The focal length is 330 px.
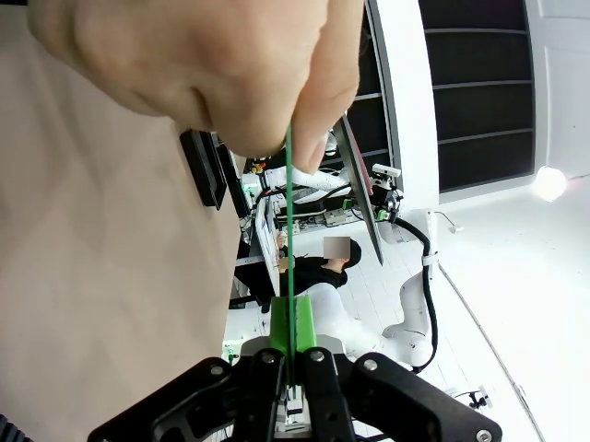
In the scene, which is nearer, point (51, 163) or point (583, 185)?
point (51, 163)

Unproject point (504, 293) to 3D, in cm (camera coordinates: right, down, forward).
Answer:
(225.4, 72.2, 305.0)

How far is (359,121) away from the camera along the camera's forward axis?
4.688 m

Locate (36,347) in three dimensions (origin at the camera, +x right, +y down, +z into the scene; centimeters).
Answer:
(-18.8, 8.9, 18.0)

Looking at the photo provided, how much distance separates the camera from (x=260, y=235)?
6.399 feet

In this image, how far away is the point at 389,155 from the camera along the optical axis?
4948 mm

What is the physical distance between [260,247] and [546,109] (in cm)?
500.1

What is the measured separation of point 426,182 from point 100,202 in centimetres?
503.2

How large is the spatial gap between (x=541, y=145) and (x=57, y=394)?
20.212ft

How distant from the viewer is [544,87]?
12.606 ft

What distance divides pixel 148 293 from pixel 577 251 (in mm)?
4614

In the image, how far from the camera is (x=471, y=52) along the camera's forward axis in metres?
3.892

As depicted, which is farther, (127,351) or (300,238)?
(300,238)

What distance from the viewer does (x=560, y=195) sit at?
4111 millimetres

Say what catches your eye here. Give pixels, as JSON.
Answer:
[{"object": "PCB", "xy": [288, 239]}]

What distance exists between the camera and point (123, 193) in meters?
0.367

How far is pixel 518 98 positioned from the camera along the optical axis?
4.170 meters

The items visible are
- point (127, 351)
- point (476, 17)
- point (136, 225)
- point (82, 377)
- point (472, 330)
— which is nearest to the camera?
point (82, 377)
